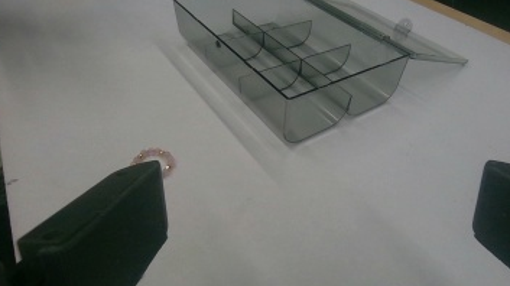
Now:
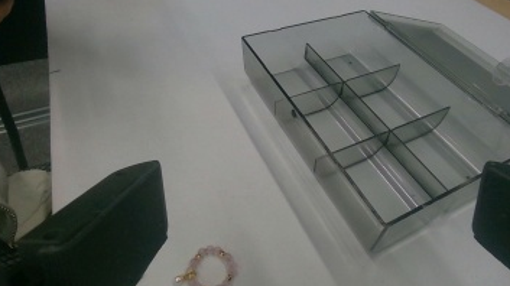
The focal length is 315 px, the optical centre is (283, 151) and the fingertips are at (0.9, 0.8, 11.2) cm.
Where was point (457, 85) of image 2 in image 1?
[352, 26]
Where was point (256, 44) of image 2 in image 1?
[187, 3]
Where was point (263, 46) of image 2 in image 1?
[194, 6]
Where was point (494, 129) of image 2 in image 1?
[382, 52]
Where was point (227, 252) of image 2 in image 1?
[166, 151]
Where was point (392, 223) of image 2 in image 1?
[293, 97]
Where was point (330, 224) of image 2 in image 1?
[256, 130]
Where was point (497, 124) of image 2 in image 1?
[383, 48]
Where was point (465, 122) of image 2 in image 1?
[363, 54]
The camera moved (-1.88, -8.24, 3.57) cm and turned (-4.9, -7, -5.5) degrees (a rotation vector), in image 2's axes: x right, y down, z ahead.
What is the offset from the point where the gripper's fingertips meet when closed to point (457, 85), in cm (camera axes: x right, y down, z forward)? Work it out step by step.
Match in image 1: (352, 26)
Lens distortion: small
Without the rotation = (352, 26) rotated by (4.9, 7, 5.5) degrees = (411, -2)
Shift in y = -2 - 85 = -87 px
Pixels from centre = -2 - 151 = -153 px
Depth = (focal length · move down - pixels from centre · move ahead) / shift = (315 · (-8.24) - (-153) · 3.57) / (-87) = (-2595.6 - (-546.21)) / (-87) = -2049.39 / (-87) = 23.6 cm
Right of the camera ≈ 13.2 cm
Down from the camera ≈ -4.9 cm
Offset = (right, down, depth) - fingertips = (13.2, -4.9, 23.6) - (0.9, 0.8, 11.2) = (12.3, -5.7, 12.4) cm
Between the fingers? no
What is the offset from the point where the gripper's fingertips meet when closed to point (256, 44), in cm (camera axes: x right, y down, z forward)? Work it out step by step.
Match in image 1: (187, 3)
Lens distortion: small
Without the rotation = (187, 3) rotated by (4.9, 7, 5.5) degrees = (240, -34)
Shift in y = -34 - 44 = -78 px
Pixels from centre = -34 - 151 = -185 px
Depth = (focal length · move down - pixels from centre · move ahead) / shift = (315 · (-8.24) - (-185) · 3.57) / (-78) = (-2595.6 - (-660.45)) / (-78) = -1935.15 / (-78) = 24.8 cm
Right of the camera = (x - centre x) · depth / focal length = (256 - 283) · 24.8 / 315 = -2.1 cm
Down from the camera = (y - centre y) · depth / focal length = (44 - 151) · 24.8 / 315 = -8.4 cm
Offset = (right, down, depth) - fingertips = (-2.1, -8.4, 24.8) - (0.9, 0.8, 11.2) = (-3.0, -9.2, 13.6) cm
Between the fingers? no
